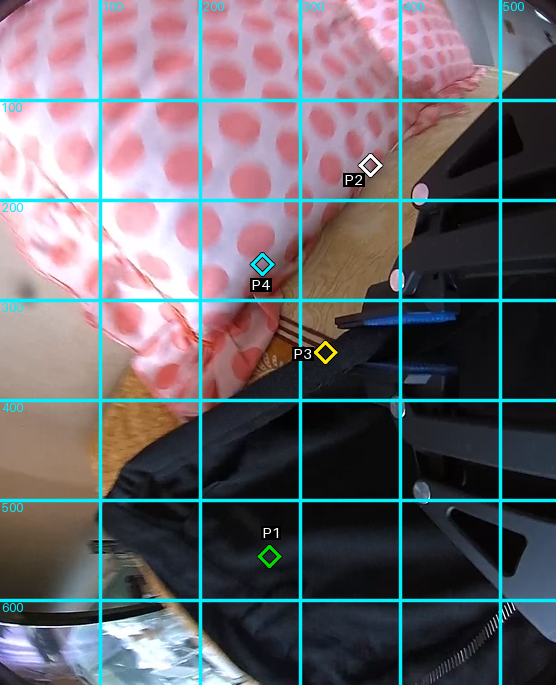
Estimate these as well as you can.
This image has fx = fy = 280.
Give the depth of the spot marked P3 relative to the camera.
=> Estimated at 4.1 inches.
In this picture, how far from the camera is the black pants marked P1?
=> Approximately 4.8 inches.
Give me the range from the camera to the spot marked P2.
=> Estimated at 8.5 inches.
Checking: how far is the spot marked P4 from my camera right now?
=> I'd say 7.8 inches.
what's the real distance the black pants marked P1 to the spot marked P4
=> Best guess: 7.5 inches.
